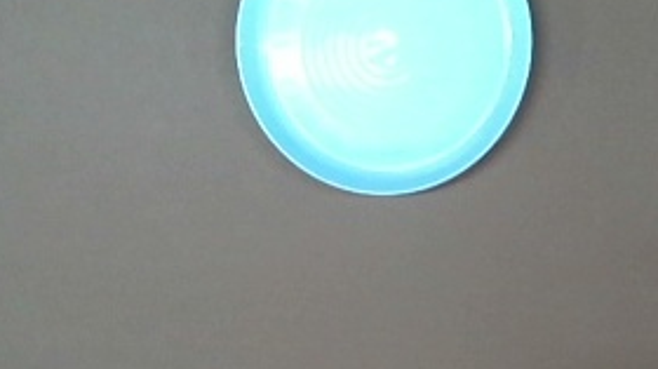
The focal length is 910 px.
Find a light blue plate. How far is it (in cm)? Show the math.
Location: (381, 10)
Edge pixels: (238, 41), (529, 41)
Size in pixels = 529 − 238 = 291 px
True size ≈ 18.3 cm
Distance from the camera = focal length × true size ÷ size in pixels = 910 × 18.3 ÷ 291 = 57.2 cm
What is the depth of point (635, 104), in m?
0.576
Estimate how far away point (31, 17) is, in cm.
59.8
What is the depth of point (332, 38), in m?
0.579
